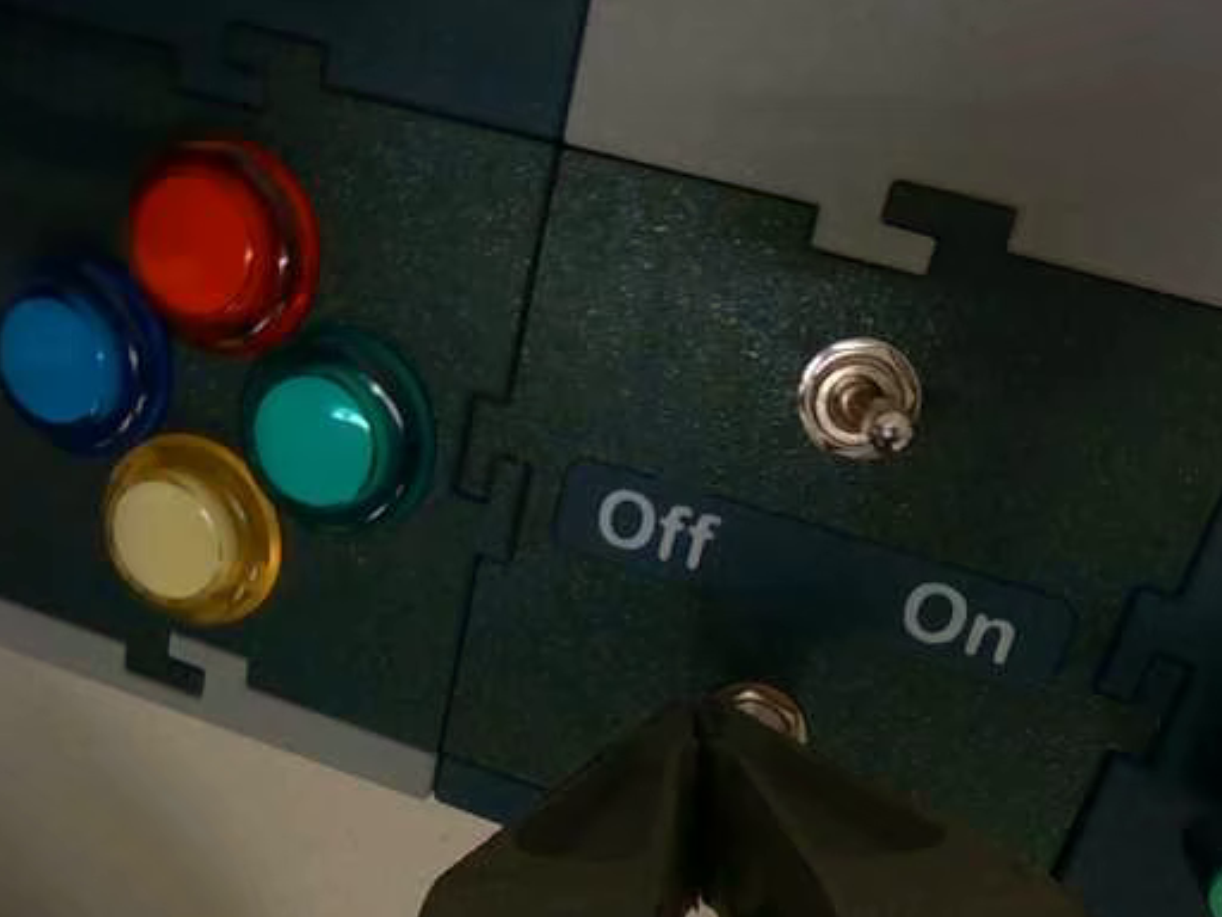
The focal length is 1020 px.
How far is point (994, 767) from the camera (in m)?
0.15
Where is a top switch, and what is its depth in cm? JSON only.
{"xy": [855, 402], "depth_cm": 14.2}
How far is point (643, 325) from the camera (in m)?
0.15
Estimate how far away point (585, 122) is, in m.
0.14
